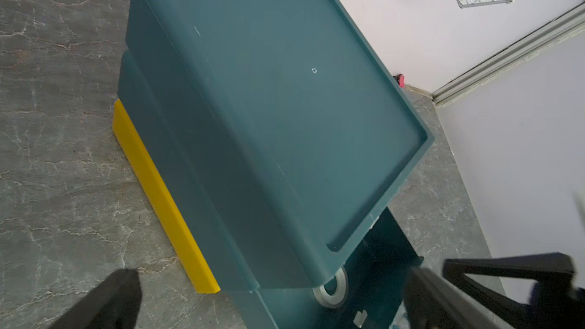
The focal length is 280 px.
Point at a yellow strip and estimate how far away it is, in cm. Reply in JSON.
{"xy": [153, 185], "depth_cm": 28.6}
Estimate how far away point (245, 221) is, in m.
0.18
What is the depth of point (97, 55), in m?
0.37
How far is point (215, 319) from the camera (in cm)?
31.2
